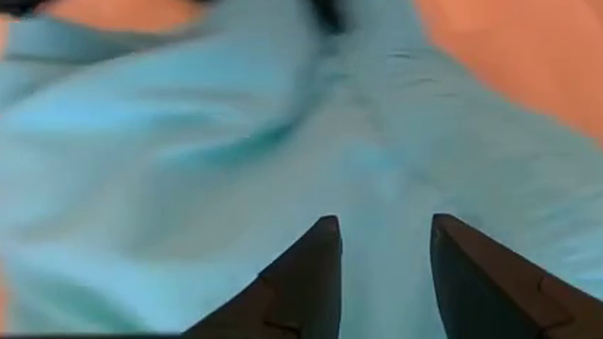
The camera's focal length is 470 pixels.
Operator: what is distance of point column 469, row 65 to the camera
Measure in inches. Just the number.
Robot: 10.6
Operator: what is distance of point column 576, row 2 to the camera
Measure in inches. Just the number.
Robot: 11.5
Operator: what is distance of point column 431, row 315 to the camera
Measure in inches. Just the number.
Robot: 7.3
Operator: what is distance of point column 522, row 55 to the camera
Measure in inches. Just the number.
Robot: 10.6
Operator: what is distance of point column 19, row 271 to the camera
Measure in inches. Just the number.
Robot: 8.5
